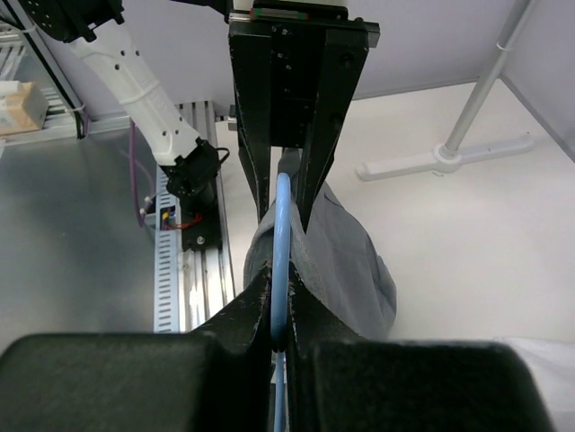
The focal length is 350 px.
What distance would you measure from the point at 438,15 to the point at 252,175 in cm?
76.6

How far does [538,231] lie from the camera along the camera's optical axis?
61.7cm

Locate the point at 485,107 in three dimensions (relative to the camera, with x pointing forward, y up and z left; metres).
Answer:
(0.803, 0.256, -0.457)

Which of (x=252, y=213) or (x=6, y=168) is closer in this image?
(x=252, y=213)

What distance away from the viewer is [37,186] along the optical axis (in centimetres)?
70.5

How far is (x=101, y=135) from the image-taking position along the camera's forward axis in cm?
78.3

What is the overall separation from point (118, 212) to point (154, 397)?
2.311 ft

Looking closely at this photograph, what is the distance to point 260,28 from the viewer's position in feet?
0.561

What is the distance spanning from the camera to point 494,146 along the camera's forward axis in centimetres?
71.4

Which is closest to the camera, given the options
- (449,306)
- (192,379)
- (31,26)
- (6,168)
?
(192,379)

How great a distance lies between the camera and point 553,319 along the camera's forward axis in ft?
1.742

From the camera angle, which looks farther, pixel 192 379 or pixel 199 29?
pixel 199 29

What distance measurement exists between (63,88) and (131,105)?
15.21 inches

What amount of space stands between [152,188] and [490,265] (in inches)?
24.91

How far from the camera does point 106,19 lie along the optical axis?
417mm

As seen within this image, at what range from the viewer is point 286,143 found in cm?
24.5

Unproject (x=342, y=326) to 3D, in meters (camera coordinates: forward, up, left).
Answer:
(0.082, -0.025, -0.013)
